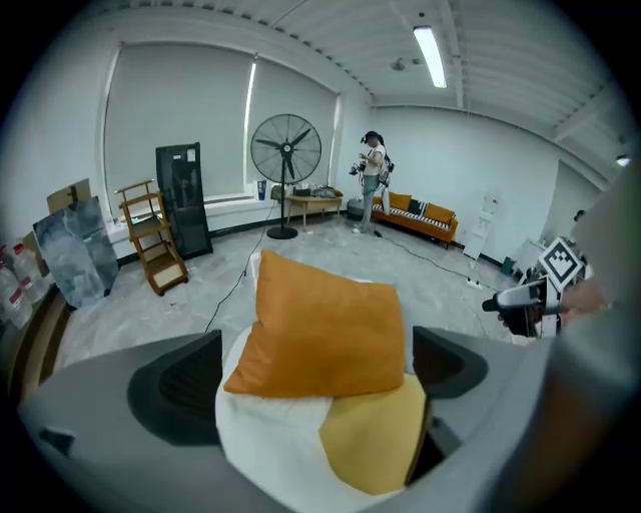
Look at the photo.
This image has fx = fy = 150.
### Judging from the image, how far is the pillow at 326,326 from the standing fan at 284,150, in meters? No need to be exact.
1.7 metres

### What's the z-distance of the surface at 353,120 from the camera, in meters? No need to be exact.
2.5 metres

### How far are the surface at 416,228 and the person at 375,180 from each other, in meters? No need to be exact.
1.3 metres

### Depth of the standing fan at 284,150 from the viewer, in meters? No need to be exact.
1.4 metres

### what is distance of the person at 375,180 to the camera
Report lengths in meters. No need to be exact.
1.9 metres

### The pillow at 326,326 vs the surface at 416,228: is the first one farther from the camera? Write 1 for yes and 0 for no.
0

